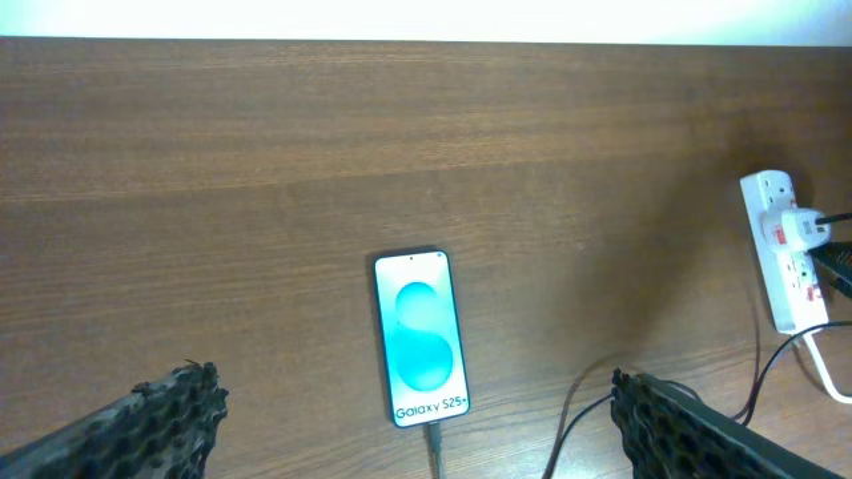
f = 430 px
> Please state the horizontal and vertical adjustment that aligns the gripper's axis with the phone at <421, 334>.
0.2 in left, 7.4 in down
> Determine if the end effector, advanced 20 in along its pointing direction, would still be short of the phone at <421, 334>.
no
